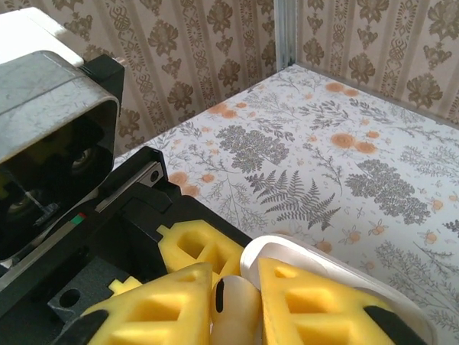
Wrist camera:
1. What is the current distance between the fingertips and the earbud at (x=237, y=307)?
1.9 cm
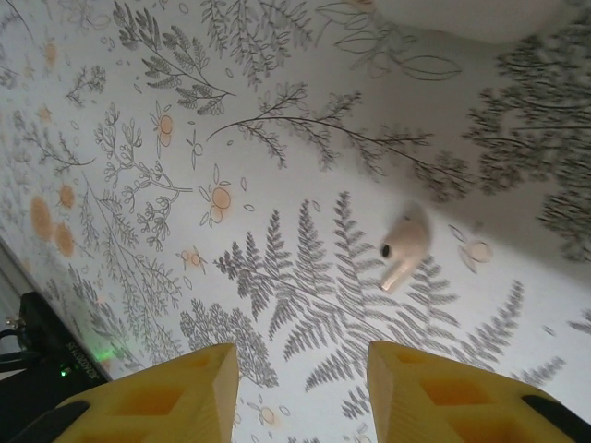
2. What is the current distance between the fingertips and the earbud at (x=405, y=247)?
6.5 cm
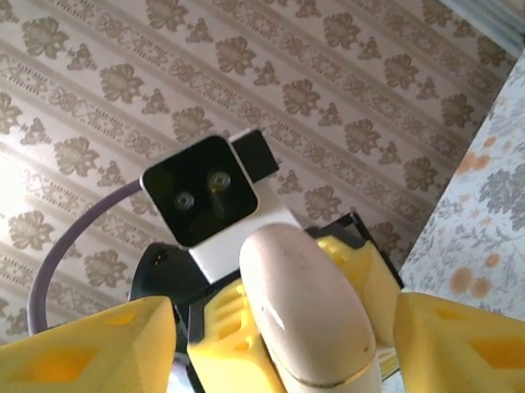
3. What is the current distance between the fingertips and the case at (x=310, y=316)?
0.6 cm
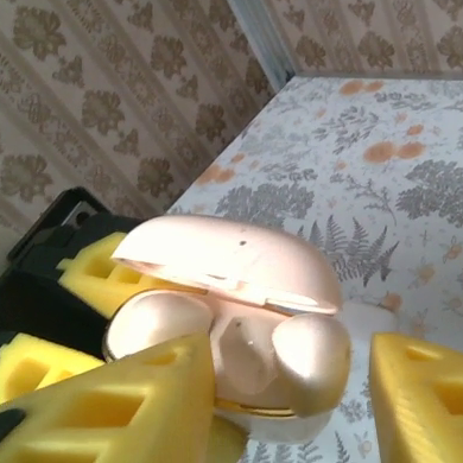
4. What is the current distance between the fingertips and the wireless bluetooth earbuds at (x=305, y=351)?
0.9 cm
